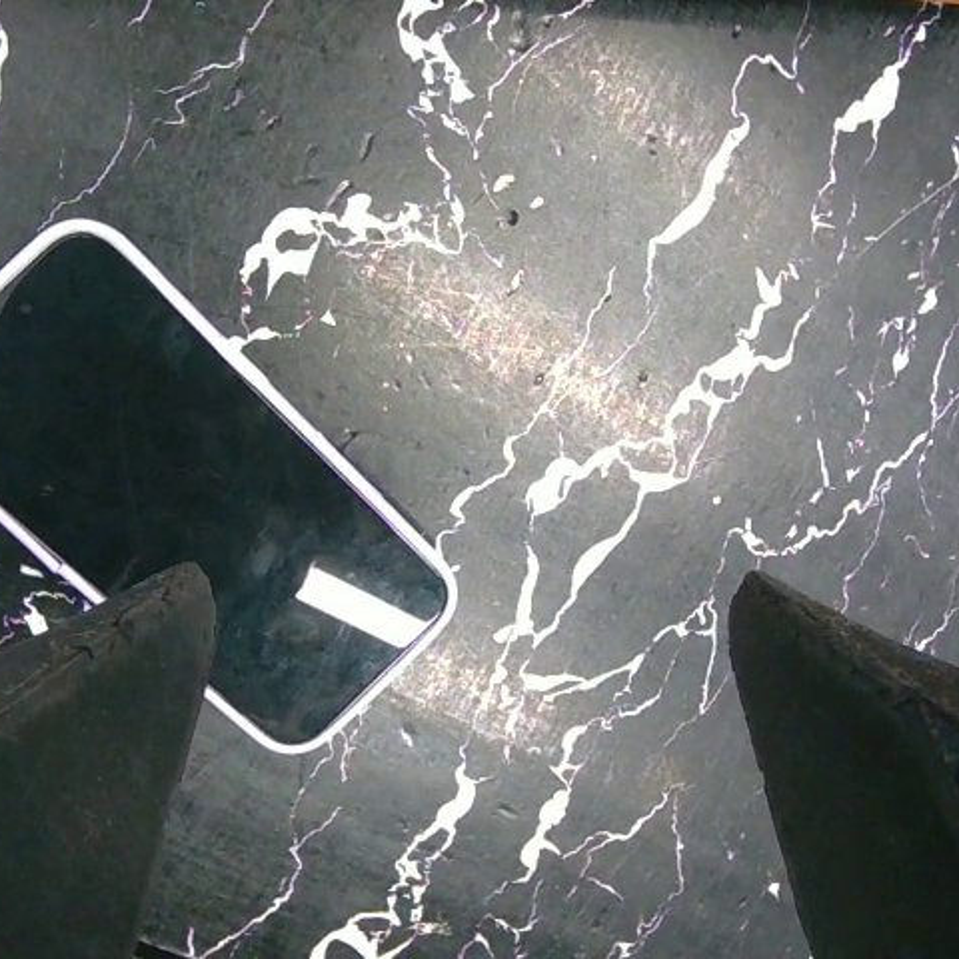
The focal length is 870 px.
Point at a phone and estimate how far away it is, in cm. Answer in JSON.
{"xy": [94, 414], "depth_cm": 22.6}
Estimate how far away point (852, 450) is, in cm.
29.6
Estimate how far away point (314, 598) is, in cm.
24.8
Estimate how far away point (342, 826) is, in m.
0.273
